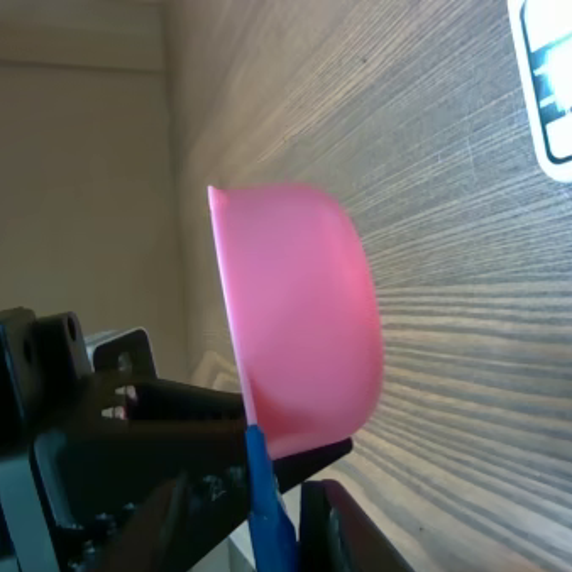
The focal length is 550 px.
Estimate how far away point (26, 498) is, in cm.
11.7
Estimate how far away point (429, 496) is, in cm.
29.1
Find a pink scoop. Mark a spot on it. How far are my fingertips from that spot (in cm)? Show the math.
Where the fingertips would meet: pixel (250, 505), depth ≈ 9.5 cm
Pink scoop: pixel (303, 320), depth ≈ 12.3 cm
Forward = object depth − fingertip depth = 12.3 − 9.5 = 2.8 cm
Right of the fingertips ≈ 1.2 cm
Down from the fingertips ≈ -3.1 cm
Straight-line distance = √(forward² + right² + down²) = √(2.8² + 1.2² + (-3.1)²) = 4.3 cm
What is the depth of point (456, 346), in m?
0.261
